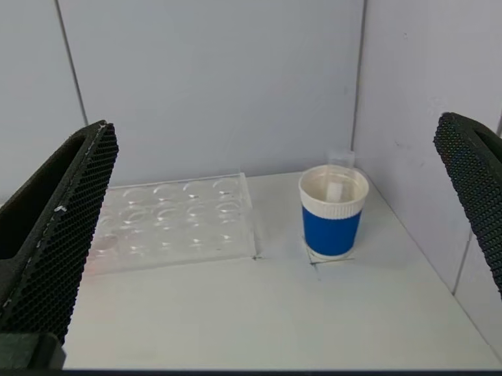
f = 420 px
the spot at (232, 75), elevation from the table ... 15.9 centimeters.
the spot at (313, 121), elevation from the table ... 7.6 centimeters.
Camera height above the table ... 36.3 centimeters.
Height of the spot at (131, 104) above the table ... 13.0 centimeters.
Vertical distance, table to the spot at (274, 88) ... 13.4 centimeters.
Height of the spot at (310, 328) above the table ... 0.0 centimeters.
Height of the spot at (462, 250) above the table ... 5.7 centimeters.
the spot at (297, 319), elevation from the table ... 0.0 centimeters.
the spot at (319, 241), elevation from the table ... 2.8 centimeters.
